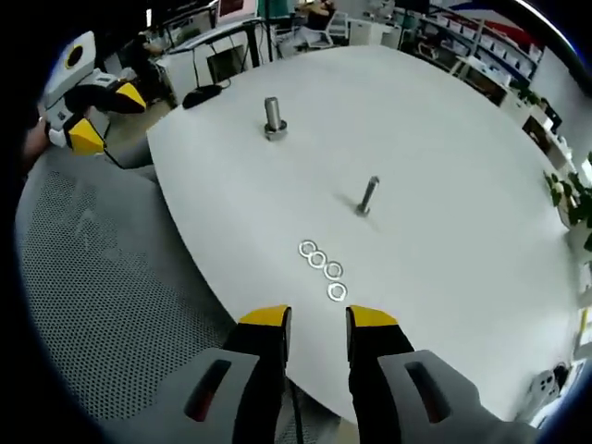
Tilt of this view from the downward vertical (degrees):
27 deg
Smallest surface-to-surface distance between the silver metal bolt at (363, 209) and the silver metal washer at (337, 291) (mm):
79 mm
